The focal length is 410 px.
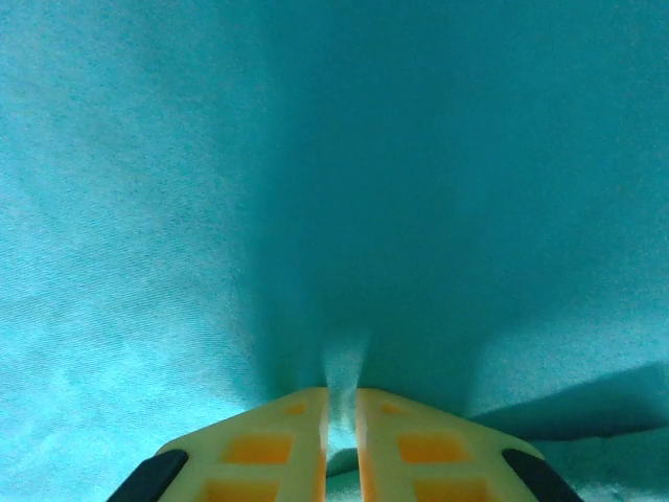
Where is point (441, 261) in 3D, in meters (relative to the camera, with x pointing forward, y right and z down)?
(0.071, 0.018, 0.001)

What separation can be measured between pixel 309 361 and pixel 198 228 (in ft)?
0.12

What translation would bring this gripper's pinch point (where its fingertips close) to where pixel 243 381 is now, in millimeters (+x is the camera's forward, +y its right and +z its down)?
(1, -23, -6)

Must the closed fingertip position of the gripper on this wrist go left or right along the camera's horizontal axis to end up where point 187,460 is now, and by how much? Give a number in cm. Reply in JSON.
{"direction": "left", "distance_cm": 2.4}

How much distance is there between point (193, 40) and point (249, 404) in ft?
0.25

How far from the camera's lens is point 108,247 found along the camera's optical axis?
8.2cm

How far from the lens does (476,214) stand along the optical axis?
0.219 feet

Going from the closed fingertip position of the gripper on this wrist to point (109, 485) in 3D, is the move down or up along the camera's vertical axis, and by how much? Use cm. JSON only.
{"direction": "down", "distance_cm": 3.7}

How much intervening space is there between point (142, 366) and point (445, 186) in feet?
0.26

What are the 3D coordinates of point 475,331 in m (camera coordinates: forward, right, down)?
(0.077, 0.026, 0.014)

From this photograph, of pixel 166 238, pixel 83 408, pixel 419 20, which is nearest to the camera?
pixel 419 20

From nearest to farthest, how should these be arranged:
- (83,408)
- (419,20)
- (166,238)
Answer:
1. (419,20)
2. (166,238)
3. (83,408)

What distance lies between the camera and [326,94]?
62 mm

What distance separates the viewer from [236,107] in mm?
65

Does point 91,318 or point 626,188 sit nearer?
point 626,188

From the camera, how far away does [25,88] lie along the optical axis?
0.07 m

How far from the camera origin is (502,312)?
74 mm

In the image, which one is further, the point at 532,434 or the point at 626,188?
the point at 532,434

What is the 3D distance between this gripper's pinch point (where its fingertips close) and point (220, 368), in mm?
29

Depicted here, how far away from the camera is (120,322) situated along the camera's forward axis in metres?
0.09

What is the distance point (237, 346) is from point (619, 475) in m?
0.08

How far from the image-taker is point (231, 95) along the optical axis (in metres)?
0.06

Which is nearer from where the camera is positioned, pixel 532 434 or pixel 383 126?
pixel 383 126

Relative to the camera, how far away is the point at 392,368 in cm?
8.5

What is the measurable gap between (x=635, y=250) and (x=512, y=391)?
3.6 centimetres

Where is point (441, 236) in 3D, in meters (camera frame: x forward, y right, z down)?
(0.069, 0.018, -0.003)

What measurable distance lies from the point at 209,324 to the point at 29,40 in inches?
2.31
